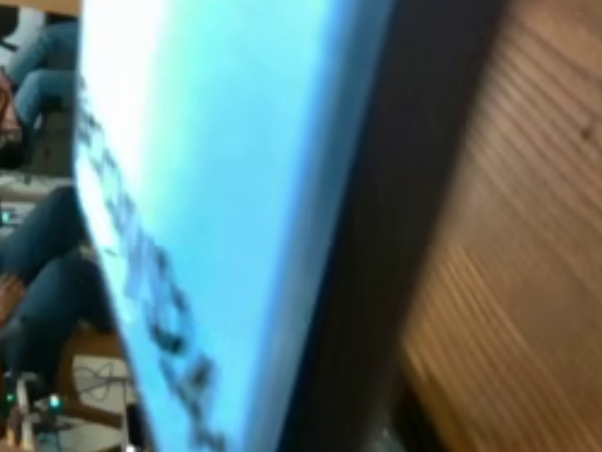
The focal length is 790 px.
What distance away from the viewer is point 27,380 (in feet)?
6.15

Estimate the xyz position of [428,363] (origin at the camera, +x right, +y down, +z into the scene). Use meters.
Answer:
(0.070, 0.079, 0.464)

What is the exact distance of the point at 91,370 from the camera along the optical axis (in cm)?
212.1

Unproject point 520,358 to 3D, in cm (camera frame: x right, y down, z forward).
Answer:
(10.4, 6.5, 40.3)

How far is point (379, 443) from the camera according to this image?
447mm

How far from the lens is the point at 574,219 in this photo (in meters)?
0.38

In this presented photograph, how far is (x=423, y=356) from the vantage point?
0.47 m

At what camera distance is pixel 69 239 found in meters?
2.22

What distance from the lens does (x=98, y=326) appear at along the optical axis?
2.05 m

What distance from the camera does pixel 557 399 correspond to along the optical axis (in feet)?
1.25

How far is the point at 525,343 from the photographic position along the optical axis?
40.1 centimetres

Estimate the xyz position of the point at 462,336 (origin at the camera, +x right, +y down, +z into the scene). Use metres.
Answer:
(0.084, 0.060, 0.441)
